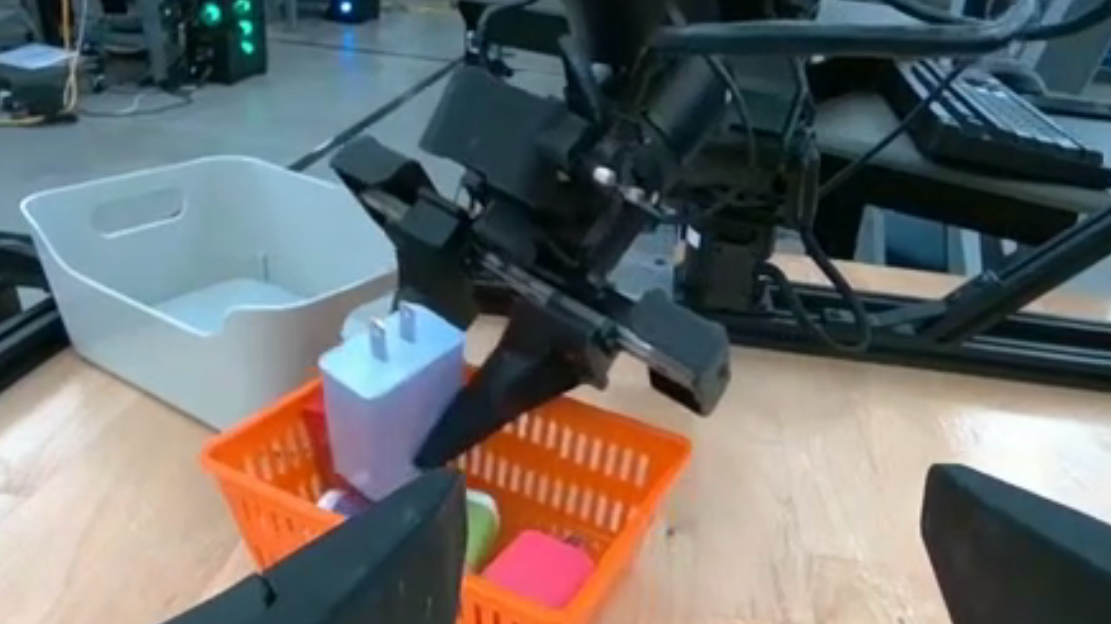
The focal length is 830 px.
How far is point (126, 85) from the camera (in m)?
4.167
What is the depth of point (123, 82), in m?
4.197
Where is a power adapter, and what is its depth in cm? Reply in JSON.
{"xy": [393, 396], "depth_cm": 27.4}
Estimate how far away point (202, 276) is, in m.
0.517
